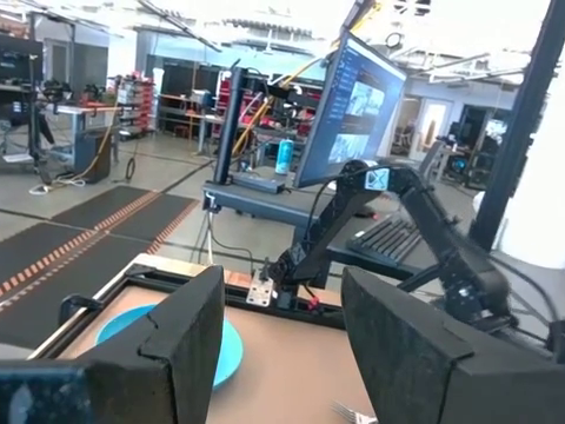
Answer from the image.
<question>Looking at this photo, is point x=131, y=88 or point x=101, y=163 farther from where the picture was taken?</question>
<answer>point x=131, y=88</answer>
<question>Can you tell if point x=356, y=271 is closer to the camera than point x=32, y=223?</question>
<answer>yes</answer>
<question>So how far away from us is point x=85, y=335 in this picture?</question>
<answer>2.3 feet</answer>
<question>which is deeper point x=166, y=349 or point x=6, y=59</question>
<answer>point x=6, y=59</answer>
